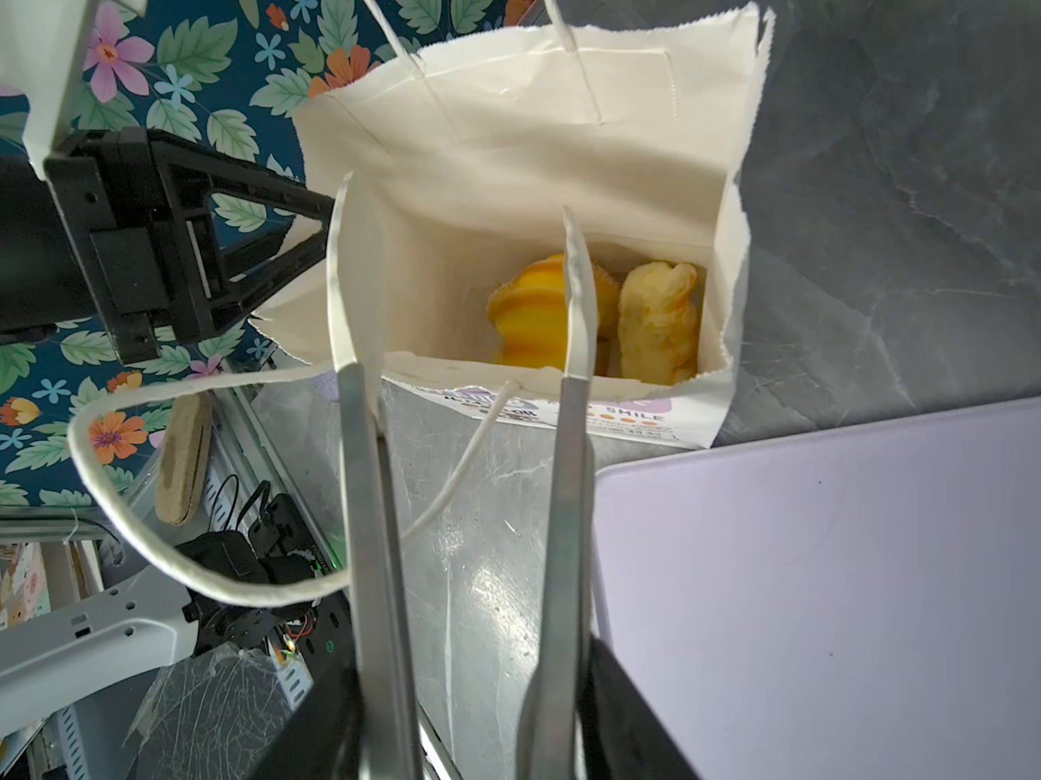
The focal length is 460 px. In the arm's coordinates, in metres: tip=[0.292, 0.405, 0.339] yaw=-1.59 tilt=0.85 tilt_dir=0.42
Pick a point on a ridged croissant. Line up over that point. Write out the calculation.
Ridged croissant: at (528, 315)
Spot straight below the gripper: (464, 661)
Gap right in the picture ≈ -0.050 m, ignoring height (the point only appears right of the landing spot because of the viewpoint)
Gap up in the picture ≈ 0.175 m
Picture right, in the arm's axes = (cos(yaw), sin(yaw)) = (cos(-1.59), sin(-1.59)) = (-0.019, -1.000)
Picture up, in the arm's axes = (-sin(yaw), cos(yaw)) = (1.000, -0.019)
Move = gap right · picture right + gap up · picture up = -0.050 · (-0.019, -1.000) + 0.175 · (1.000, -0.019) = (0.176, 0.047) m
Target = tip + move = (0.292, 0.405) + (0.176, 0.047) = (0.468, 0.452) m
Length of the move = √(0.176² + 0.047²) = 0.182 m
Already lined up (within 0.02 m)? 0.182 ≥ 0.02, so no
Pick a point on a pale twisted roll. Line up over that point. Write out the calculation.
Pale twisted roll: at (656, 321)
Spot straight below the gripper: (464, 661)
Gap right in the picture ≈ 0.038 m
Gap up in the picture ≈ 0.151 m
Picture right, in the arm's axes = (cos(yaw), sin(yaw)) = (cos(-1.59), sin(-1.59)) = (-0.019, -1.000)
Picture up, in the arm's axes = (-sin(yaw), cos(yaw)) = (1.000, -0.019)
Move = gap right · picture right + gap up · picture up = 0.038 · (-0.019, -1.000) + 0.151 · (1.000, -0.019) = (0.150, -0.041) m
Target = tip + move = (0.292, 0.405) + (0.150, -0.041) = (0.442, 0.364) m
Length of the move = √(0.150² + (-0.041)²) = 0.156 m
Already lined up (within 0.02 m)? 0.156 ≥ 0.02, so no
